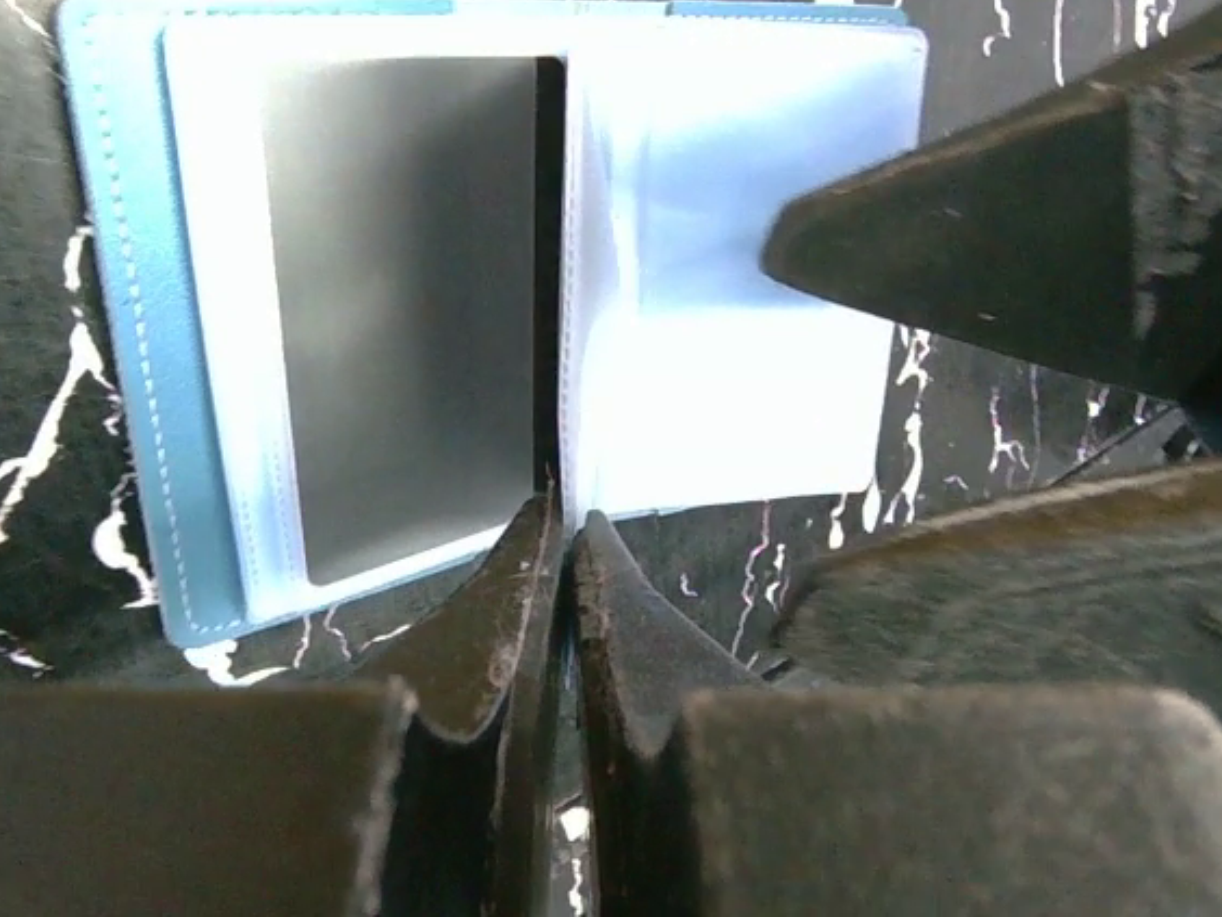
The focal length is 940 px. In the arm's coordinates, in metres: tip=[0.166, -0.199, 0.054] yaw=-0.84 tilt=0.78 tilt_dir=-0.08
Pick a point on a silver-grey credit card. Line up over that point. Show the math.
Silver-grey credit card: pixel (404, 311)
Spot straight below the gripper: (454, 442)
Error right in the picture ≈ -0.009 m
Error up in the picture ≈ 0.028 m
Picture right, in the arm's axes = (cos(yaw), sin(yaw)) = (cos(-0.84), sin(-0.84)) = (0.667, -0.745)
Picture up, in the arm's axes = (-sin(yaw), cos(yaw)) = (0.745, 0.667)
Move = error right · picture right + error up · picture up = -0.009 · (0.667, -0.745) + 0.028 · (0.745, 0.667) = (0.015, 0.025) m
Goal = tip + move = (0.166, -0.199) + (0.015, 0.025) = (0.181, -0.174) m
Distance to move = √(0.015² + 0.025²) = 0.029 m
Lined up before the move (within 0.02 m)? 0.029 ≥ 0.02, so no
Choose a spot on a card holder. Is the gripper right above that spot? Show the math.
Card holder: pixel (739, 202)
Spot straight below the gripper: (454, 442)
Error right in the picture ≈ 0.059 m
Error up in the picture ≈ 0.041 m
Picture right, in the arm's axes = (cos(yaw), sin(yaw)) = (cos(-0.84), sin(-0.84)) = (0.667, -0.745)
Picture up, in the arm's axes = (-sin(yaw), cos(yaw)) = (0.745, 0.667)
Move = error right · picture right + error up · picture up = 0.059 · (0.667, -0.745) + 0.041 · (0.745, 0.667) = (0.070, -0.017) m
Goal = tip + move = (0.166, -0.199) + (0.070, -0.017) = (0.236, -0.216) m
Distance to move = √(0.070² + (-0.017)²) = 0.072 m
Lined up (within 0.02 m)? 0.072 ≥ 0.02, so no
